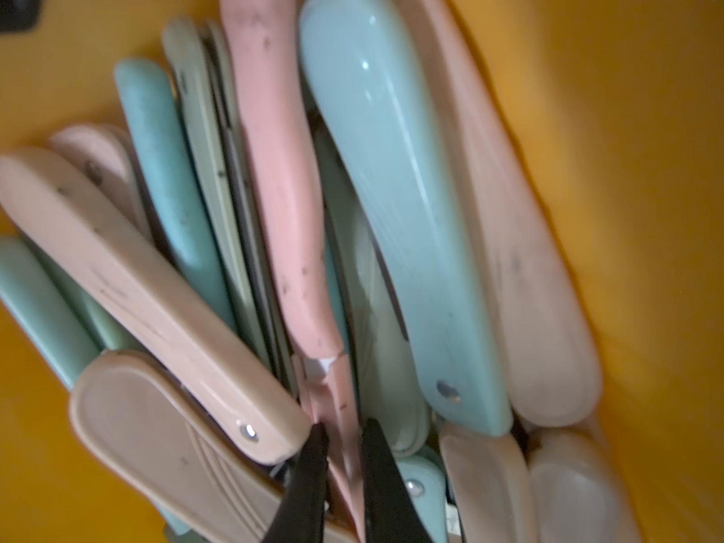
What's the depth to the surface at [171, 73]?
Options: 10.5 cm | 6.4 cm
6.4 cm
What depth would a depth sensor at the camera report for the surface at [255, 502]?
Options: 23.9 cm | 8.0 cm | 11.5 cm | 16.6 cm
8.0 cm
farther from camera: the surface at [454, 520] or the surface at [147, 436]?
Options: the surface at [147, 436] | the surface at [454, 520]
the surface at [454, 520]
